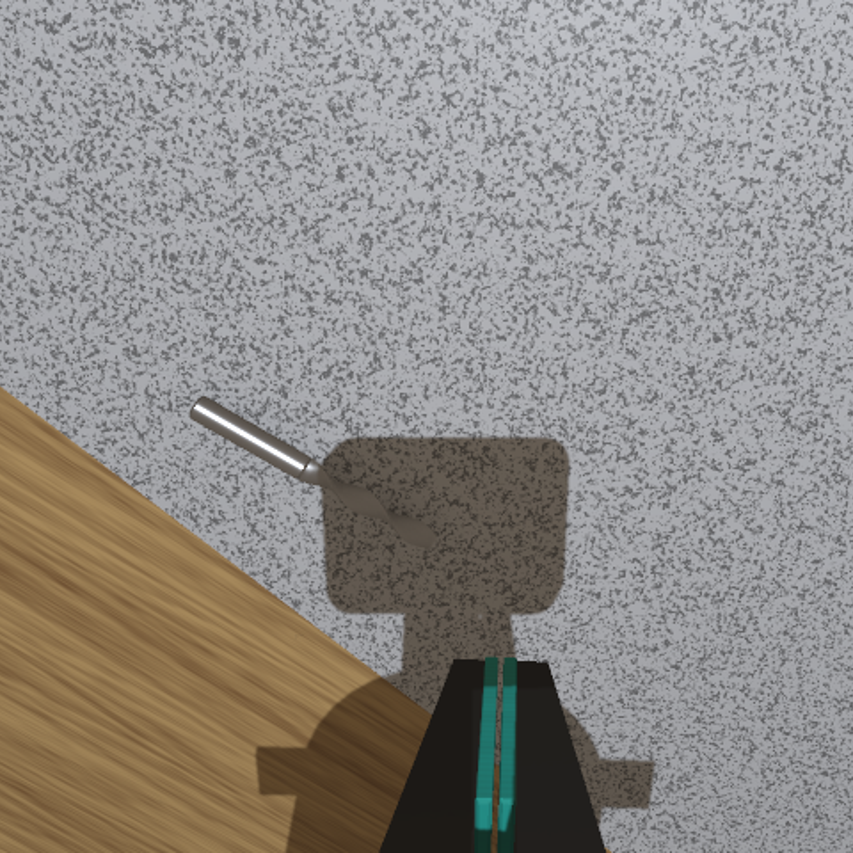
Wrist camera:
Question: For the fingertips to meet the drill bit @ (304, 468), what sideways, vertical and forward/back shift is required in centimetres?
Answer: I'd say 5.6 cm left, 0.4 cm up and 9.0 cm forward.

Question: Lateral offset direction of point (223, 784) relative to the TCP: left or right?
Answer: Going by the photo, left.

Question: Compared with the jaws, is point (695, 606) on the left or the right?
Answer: Easy: right.

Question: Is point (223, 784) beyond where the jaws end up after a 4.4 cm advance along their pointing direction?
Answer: yes

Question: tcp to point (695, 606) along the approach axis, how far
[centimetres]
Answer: About 9.4 cm.

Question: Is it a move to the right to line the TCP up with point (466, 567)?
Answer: no

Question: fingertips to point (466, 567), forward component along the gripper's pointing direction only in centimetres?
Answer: Around 9.5 cm to go.

